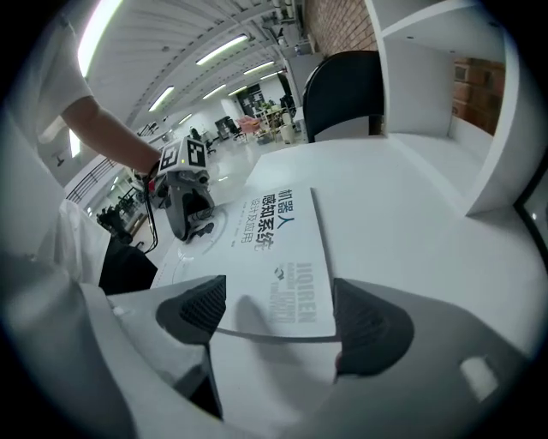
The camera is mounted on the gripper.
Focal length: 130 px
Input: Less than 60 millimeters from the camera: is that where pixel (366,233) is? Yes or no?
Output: No
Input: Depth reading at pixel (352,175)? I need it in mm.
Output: 190 millimeters
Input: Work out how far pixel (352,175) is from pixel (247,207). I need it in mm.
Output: 178 millimeters
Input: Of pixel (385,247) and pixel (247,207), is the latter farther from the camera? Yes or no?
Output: Yes
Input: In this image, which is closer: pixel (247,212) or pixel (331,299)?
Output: Pixel (331,299)
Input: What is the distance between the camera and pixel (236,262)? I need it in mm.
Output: 139 millimeters
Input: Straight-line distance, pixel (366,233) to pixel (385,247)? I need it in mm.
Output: 24 millimeters
